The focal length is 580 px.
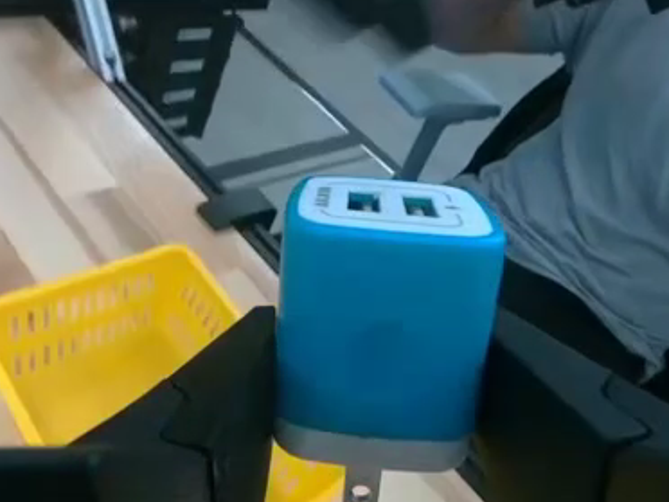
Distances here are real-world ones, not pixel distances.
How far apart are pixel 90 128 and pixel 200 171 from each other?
0.092 meters

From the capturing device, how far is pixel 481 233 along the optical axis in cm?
8.3

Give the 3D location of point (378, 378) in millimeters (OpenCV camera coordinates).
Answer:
(6, 18, 86)

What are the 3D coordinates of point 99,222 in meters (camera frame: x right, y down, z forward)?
(-0.158, -0.020, 0.388)

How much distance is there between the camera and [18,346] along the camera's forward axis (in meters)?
0.275

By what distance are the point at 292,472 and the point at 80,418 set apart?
0.110 meters

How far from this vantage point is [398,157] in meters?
2.391

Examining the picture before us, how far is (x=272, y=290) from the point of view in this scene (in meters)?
0.403

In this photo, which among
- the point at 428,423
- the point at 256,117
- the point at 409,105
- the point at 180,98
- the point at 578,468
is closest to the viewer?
the point at 578,468

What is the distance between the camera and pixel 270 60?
2.512 meters

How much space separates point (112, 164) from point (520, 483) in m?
0.411

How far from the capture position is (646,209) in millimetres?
640

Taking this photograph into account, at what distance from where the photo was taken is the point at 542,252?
2.358 feet

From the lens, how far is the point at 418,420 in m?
0.087

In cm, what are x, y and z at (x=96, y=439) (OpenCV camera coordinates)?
(-2.4, 1.9, 5.9)

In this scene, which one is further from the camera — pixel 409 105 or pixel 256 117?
pixel 256 117

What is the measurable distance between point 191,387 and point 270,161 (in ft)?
6.454

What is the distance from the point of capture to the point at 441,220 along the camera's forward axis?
0.085 m

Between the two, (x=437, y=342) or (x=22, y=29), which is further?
(x=22, y=29)

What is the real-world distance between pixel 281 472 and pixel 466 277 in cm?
24.7

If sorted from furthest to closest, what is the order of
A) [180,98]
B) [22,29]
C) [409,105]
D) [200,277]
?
1. [409,105]
2. [180,98]
3. [22,29]
4. [200,277]

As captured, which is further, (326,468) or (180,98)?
(180,98)

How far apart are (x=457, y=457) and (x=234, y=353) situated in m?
0.037
